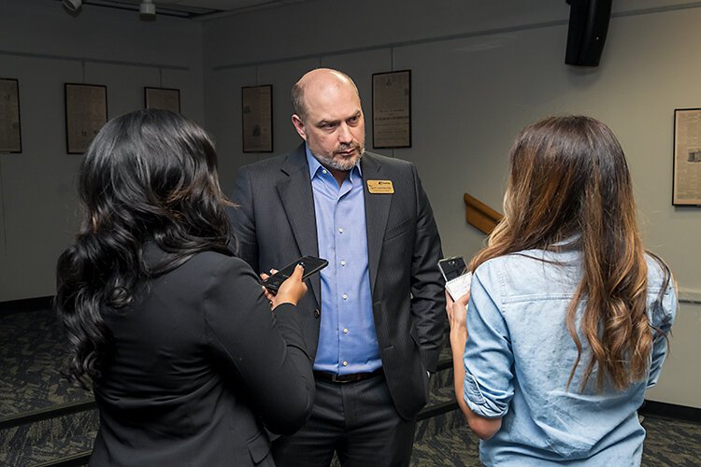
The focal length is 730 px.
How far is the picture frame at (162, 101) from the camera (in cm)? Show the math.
Endpoints: (143, 98), (180, 101)
Actual size ≈ 36.4 cm
Size in the image = √((180 - 143)² + (101 - 98)²) = 37 px
Distance from the camera = focal length · actual size / size in the image = 730 · 36.4 / 37 = 718.2 cm
